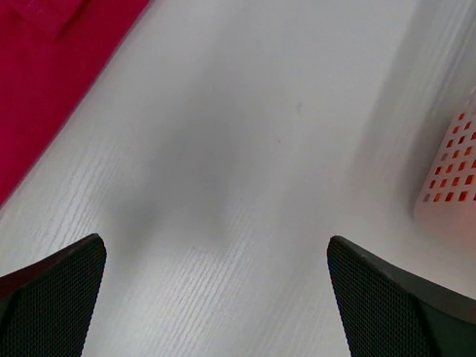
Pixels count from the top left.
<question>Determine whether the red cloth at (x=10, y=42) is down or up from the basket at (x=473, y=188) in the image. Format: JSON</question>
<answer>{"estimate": "up"}</answer>
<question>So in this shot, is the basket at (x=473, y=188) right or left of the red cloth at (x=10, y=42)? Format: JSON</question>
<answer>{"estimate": "right"}</answer>
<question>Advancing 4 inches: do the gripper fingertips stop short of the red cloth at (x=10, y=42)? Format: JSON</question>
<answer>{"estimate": true}</answer>
